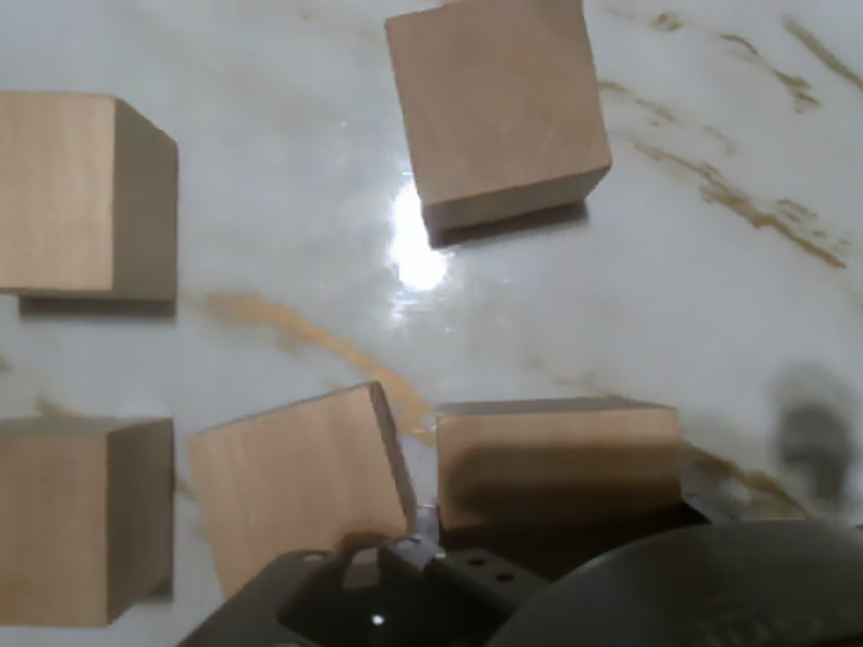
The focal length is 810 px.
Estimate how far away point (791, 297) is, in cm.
29.7
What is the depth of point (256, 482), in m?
0.244
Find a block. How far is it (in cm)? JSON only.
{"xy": [53, 164], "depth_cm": 24.8}
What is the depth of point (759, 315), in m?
0.297
